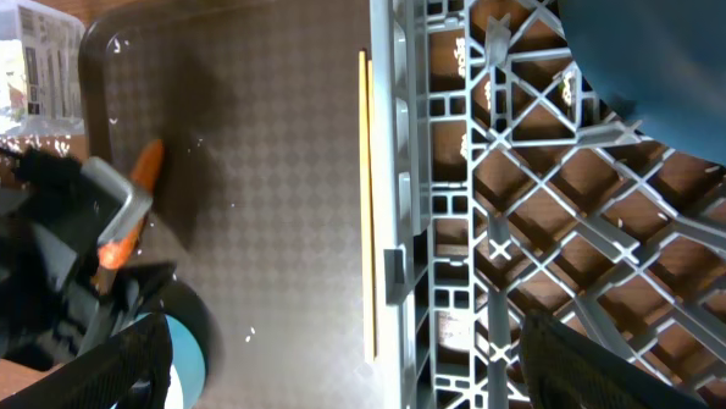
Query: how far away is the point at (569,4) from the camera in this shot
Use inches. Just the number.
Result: 7.5
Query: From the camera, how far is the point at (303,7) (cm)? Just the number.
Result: 30.1
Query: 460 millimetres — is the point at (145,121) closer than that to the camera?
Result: yes
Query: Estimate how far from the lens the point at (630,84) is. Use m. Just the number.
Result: 0.181
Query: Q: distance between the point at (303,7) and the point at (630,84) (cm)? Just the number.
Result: 22.7
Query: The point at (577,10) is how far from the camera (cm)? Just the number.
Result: 18.5
